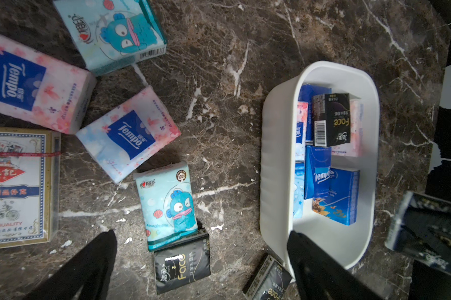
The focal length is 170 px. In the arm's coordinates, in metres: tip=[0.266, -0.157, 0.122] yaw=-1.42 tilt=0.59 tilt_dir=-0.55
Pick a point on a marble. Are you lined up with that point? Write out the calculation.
Marble: pixel (242, 45)
Where the gripper would land: (174, 197)
Gap right in the picture ≈ 0.099 m
Gap up in the picture ≈ 0.169 m
Picture right, in the arm's axes = (cos(yaw), sin(yaw)) = (cos(-1.42), sin(-1.42)) = (0.150, -0.989)
Picture up, in the arm's axes = (-sin(yaw), cos(yaw)) = (0.989, 0.150)
Move = gap right × picture right + gap up × picture up = 0.099 × (0.150, -0.989) + 0.169 × (0.989, 0.150) = (0.182, -0.073) m
Goal = tip + move = (0.266, -0.157) + (0.182, -0.073) = (0.448, -0.230) m
Length of the move = √(0.182² + (-0.073)²) = 0.196 m
Lined up (within 0.02 m)? 0.196 ≥ 0.02, so no
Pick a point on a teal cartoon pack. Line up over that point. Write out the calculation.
Teal cartoon pack: pixel (113, 27)
Where the gripper would land: (174, 197)
Gap right in the picture ≈ -0.049 m
Gap up in the picture ≈ 0.142 m
Picture right, in the arm's axes = (cos(yaw), sin(yaw)) = (cos(-1.42), sin(-1.42)) = (0.150, -0.989)
Picture up, in the arm's axes = (-sin(yaw), cos(yaw)) = (0.989, 0.150)
Move = gap right × picture right + gap up × picture up = -0.049 × (0.150, -0.989) + 0.142 × (0.989, 0.150) = (0.133, 0.070) m
Goal = tip + move = (0.266, -0.157) + (0.133, 0.070) = (0.399, -0.087) m
Length of the move = √(0.133² + 0.070²) = 0.150 m
Lined up to begin with (within 0.02 m)? 0.150 ≥ 0.02, so no
